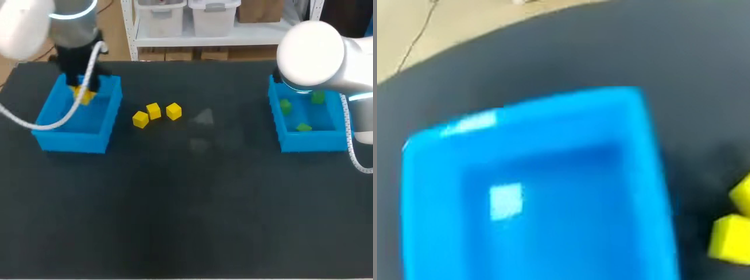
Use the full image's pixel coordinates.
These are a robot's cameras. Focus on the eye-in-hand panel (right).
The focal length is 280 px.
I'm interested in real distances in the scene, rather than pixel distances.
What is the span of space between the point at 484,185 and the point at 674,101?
187 millimetres

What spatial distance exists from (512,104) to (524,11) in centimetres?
126.7

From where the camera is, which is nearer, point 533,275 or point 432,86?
point 533,275

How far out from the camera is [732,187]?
207 millimetres

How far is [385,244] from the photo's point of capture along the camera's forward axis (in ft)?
0.793

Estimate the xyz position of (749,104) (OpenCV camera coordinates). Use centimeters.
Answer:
(17.8, -4.4, 23.2)

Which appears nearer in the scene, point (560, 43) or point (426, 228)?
point (426, 228)

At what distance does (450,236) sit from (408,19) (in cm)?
188.6

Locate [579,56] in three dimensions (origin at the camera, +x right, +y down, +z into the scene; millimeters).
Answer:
(16, -84, 278)

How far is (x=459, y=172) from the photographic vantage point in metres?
0.243

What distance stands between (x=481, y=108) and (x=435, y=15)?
5.266ft

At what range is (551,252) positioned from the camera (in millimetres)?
211

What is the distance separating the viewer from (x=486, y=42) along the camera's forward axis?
0.311 m

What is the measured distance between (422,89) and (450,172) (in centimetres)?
13.5

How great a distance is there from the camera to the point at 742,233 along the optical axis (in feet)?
0.549

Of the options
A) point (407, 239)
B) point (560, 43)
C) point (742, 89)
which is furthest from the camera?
point (560, 43)

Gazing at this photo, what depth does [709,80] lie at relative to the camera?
0.247 metres

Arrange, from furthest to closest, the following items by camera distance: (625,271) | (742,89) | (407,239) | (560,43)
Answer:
(560,43) > (742,89) > (625,271) > (407,239)

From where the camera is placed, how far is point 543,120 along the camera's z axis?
186mm

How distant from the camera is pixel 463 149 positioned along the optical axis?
8.30 inches

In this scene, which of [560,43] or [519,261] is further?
[560,43]

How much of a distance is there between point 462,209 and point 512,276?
7.4cm

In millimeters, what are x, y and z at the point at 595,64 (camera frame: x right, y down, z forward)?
(31, -76, 272)
